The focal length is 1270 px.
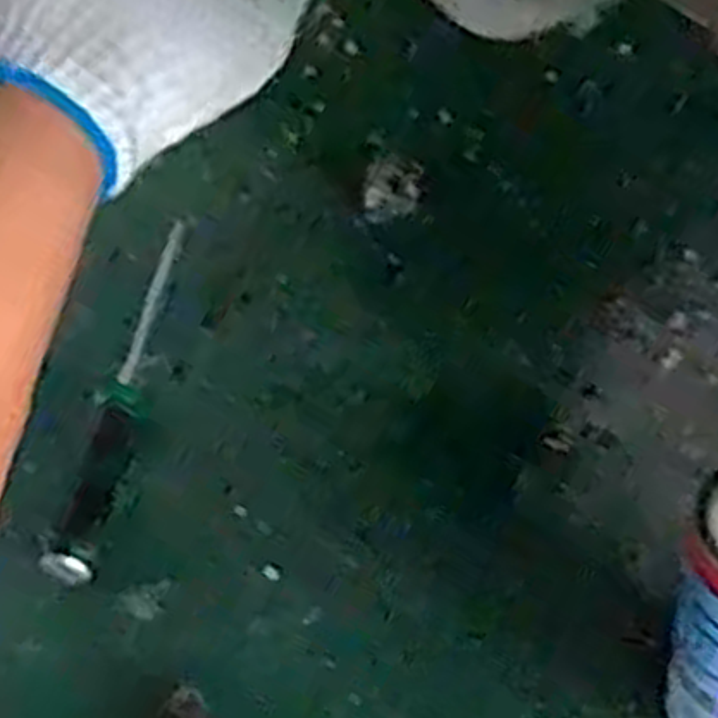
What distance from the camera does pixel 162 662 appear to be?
59.9cm

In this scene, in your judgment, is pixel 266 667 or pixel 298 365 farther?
pixel 298 365

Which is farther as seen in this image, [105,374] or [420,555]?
[105,374]

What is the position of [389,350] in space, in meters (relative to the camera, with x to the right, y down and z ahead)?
(0.018, -0.005, 0.719)

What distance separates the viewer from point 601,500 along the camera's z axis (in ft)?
2.11

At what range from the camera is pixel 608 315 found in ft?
2.35

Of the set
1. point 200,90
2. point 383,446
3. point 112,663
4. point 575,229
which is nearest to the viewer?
point 200,90

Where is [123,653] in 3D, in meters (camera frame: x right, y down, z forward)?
(-0.112, 0.139, 0.600)

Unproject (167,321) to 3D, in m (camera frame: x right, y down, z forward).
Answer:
(-0.109, -0.022, 0.731)

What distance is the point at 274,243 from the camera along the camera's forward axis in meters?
0.77

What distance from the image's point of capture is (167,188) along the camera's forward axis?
0.79 meters

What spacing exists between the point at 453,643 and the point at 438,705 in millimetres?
34

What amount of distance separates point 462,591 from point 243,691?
0.384 ft

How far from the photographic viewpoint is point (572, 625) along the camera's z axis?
23.74 inches

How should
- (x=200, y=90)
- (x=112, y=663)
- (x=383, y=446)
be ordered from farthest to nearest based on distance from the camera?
(x=383, y=446), (x=112, y=663), (x=200, y=90)

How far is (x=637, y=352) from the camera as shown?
69.8cm

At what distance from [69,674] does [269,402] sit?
0.18 meters

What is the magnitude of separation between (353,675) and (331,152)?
353mm

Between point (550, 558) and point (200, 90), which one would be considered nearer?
point (200, 90)

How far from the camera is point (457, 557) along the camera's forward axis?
63.3cm

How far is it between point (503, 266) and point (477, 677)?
259 mm

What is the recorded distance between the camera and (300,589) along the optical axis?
2.048ft

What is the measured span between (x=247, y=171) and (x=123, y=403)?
0.611 ft
